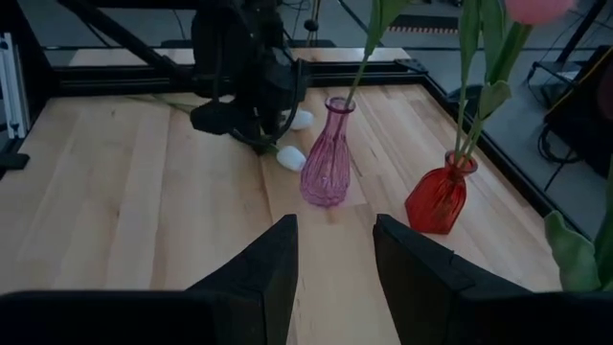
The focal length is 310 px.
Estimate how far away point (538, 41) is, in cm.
324.5
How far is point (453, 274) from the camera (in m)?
0.064
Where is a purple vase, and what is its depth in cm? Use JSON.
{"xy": [324, 175], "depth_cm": 39.0}
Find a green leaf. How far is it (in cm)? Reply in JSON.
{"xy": [494, 92], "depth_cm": 22.1}
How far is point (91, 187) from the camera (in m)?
0.397
